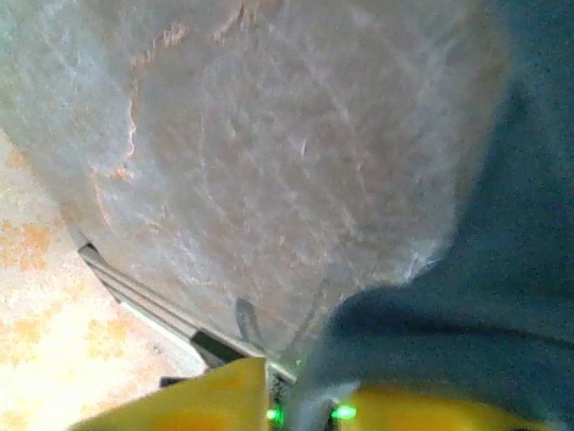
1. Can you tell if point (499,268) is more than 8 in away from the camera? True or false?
False.
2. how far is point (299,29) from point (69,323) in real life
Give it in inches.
19 in.
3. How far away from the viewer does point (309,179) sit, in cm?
12 cm.
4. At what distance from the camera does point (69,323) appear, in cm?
50 cm.
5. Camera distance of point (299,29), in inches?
4 in.
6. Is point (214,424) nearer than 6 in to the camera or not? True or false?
True.
